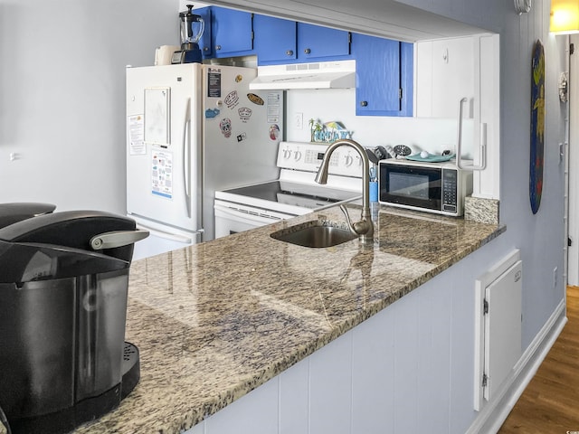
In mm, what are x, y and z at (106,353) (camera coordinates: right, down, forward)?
(-284, 212, 848)

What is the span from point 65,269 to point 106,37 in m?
3.37

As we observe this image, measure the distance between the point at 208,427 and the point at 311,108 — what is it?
9.39ft

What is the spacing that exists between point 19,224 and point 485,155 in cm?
202

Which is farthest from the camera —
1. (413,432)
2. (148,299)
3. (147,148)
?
(147,148)

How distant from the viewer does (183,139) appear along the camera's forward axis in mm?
3281

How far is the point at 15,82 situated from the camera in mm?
3365

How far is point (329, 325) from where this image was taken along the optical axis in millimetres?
1298

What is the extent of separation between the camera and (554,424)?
2.48 metres

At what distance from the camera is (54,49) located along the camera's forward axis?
351 cm

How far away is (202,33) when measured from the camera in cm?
380

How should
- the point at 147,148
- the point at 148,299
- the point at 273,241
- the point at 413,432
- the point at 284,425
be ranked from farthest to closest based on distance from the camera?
1. the point at 147,148
2. the point at 273,241
3. the point at 413,432
4. the point at 148,299
5. the point at 284,425

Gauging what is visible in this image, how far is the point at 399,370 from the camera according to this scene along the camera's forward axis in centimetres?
167

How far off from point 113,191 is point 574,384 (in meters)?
3.14

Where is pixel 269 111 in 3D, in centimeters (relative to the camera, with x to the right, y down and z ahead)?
(-14, -71, 368)

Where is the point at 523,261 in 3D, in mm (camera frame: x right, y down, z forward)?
(1179, 226, 2760)

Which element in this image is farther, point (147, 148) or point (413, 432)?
point (147, 148)

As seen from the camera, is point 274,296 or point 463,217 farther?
point 463,217

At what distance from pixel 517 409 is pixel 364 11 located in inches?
78.0

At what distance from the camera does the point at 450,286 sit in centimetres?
200

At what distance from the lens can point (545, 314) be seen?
3199 mm

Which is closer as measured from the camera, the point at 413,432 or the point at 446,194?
the point at 413,432

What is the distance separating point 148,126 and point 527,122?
7.37 ft
